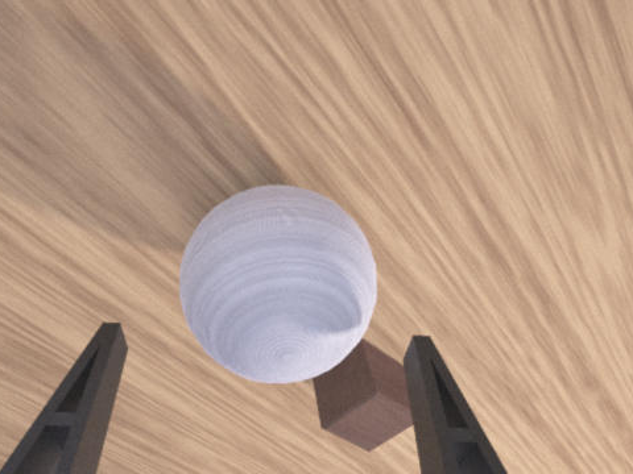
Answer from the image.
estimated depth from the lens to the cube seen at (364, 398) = 0.183 meters.
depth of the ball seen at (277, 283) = 0.115 meters.
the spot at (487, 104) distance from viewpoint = 0.152 meters.
